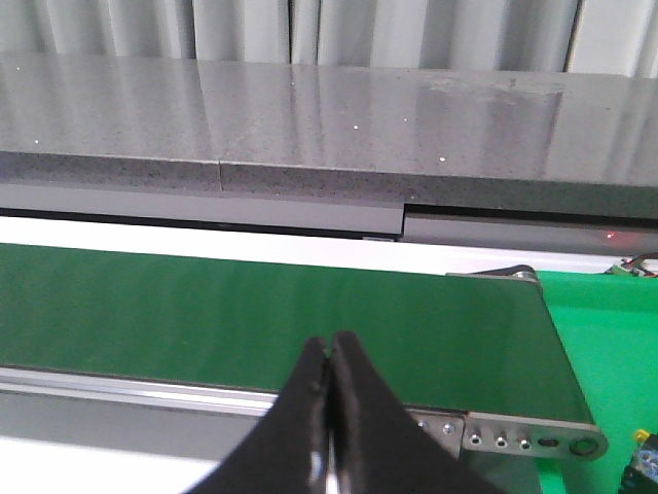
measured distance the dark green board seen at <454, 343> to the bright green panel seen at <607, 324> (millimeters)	205
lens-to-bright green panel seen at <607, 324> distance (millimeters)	472
